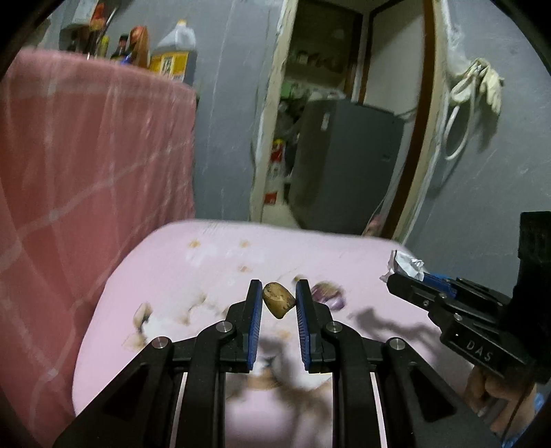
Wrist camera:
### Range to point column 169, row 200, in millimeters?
Approx. 414 millimeters

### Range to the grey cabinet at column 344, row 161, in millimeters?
Approx. 1057 millimeters

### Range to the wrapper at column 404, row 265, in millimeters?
Approx. 150 millimeters

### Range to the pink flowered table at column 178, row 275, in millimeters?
Approx. 210 millimeters

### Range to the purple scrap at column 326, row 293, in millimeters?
Approx. 221 millimeters

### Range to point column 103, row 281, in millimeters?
Approx. 190 millimeters

